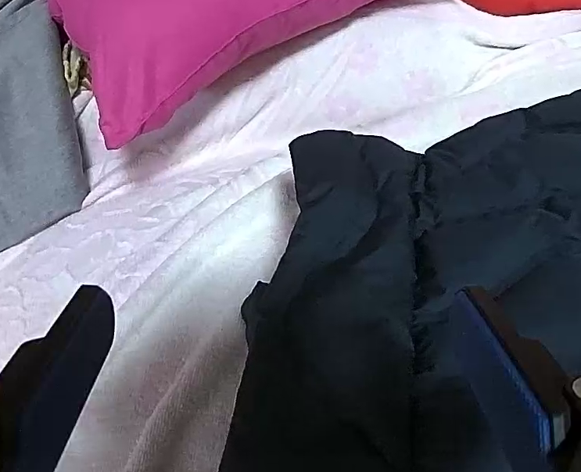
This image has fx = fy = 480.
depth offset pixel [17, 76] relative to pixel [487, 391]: 0.369 meters
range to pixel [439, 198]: 0.252 meters
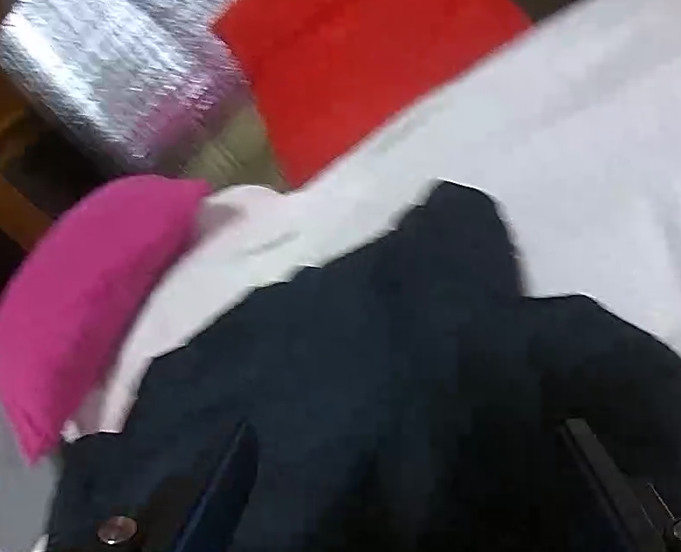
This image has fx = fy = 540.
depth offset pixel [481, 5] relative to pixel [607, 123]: 0.290 meters
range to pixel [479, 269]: 0.231 meters
